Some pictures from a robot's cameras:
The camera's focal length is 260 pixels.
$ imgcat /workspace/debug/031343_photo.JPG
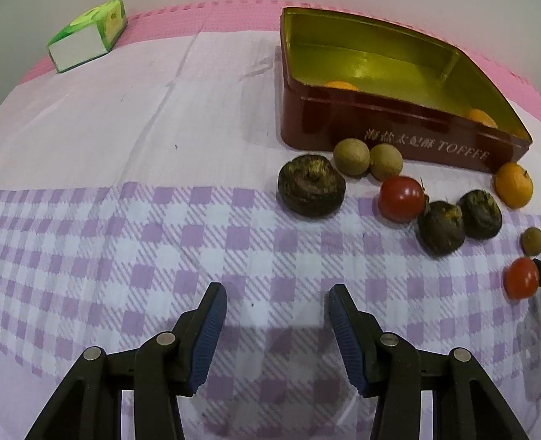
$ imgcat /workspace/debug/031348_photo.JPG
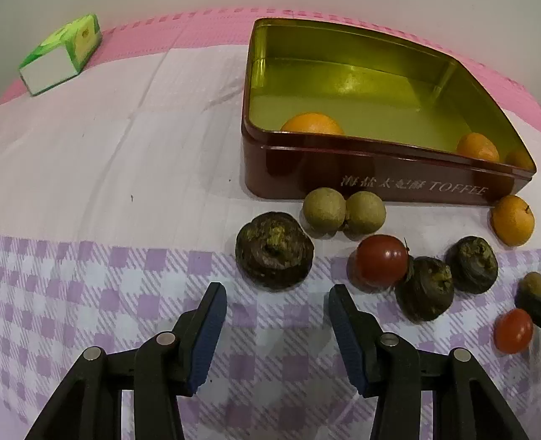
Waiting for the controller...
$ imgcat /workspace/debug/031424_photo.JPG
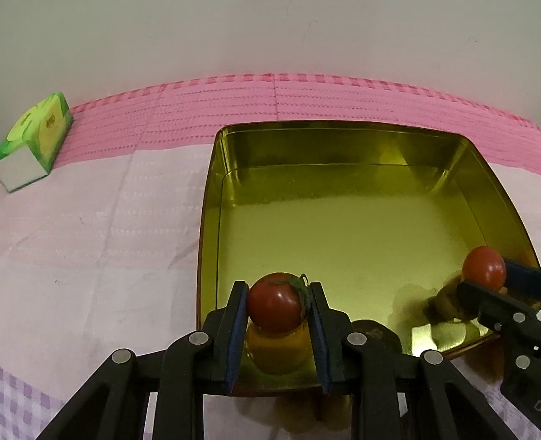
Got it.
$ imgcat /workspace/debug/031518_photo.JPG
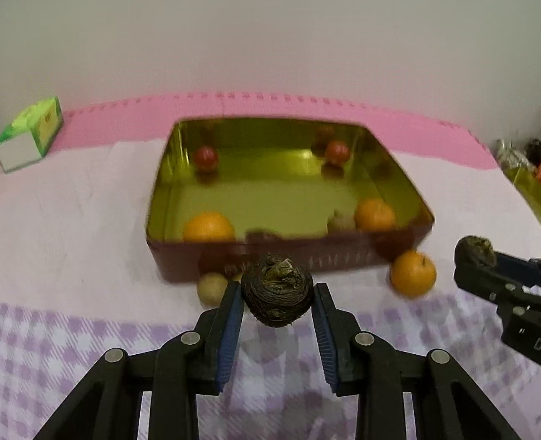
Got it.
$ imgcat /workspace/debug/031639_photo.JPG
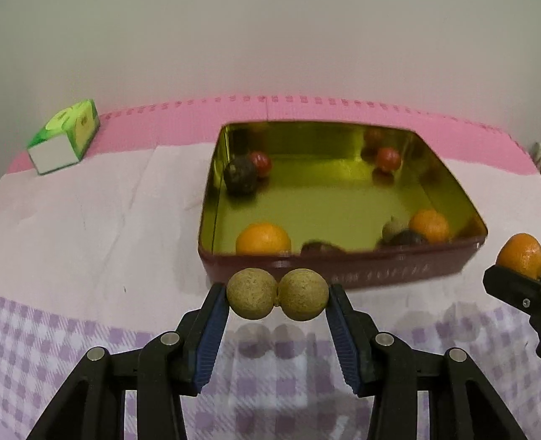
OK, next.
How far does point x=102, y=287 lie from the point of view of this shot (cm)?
About 18.4 cm.
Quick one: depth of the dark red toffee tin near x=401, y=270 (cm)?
Estimated at 17.2 cm.
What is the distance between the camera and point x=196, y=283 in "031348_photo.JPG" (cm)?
It's about 12.8 cm away.
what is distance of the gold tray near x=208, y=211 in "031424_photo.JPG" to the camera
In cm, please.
Approximately 14.8 cm.
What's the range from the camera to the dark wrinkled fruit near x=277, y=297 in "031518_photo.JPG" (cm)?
Maybe 10.7 cm.
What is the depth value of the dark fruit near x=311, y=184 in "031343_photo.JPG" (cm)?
Somewhere near 13.4 cm.
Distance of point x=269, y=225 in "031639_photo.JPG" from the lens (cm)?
19.0 cm.
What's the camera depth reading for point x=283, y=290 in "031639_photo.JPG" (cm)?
Roughly 10.7 cm.
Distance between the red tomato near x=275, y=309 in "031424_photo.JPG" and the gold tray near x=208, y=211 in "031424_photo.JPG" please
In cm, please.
It comes to 7.3 cm.
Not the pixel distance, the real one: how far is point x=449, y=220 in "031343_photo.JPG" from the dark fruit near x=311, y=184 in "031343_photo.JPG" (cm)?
They're about 8.7 cm apart.
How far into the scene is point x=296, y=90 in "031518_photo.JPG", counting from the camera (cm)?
Roughly 44.3 cm from the viewpoint.
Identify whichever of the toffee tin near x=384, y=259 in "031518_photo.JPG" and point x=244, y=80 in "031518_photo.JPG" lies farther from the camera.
point x=244, y=80 in "031518_photo.JPG"
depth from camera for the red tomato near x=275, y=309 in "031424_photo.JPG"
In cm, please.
10.2 cm.
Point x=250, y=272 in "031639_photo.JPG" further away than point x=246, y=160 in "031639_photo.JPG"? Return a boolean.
false
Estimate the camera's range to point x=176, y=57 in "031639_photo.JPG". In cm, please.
Estimated at 37.2 cm.
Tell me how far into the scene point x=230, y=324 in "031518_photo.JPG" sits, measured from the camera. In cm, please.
Roughly 9.0 cm.
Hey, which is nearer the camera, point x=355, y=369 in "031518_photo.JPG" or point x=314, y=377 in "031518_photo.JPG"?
Point x=355, y=369 in "031518_photo.JPG", it seems.
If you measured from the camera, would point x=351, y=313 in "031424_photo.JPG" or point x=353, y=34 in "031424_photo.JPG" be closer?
I'd say point x=351, y=313 in "031424_photo.JPG".
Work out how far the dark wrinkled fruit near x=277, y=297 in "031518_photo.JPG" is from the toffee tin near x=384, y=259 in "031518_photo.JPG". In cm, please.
Just about 14.1 cm.
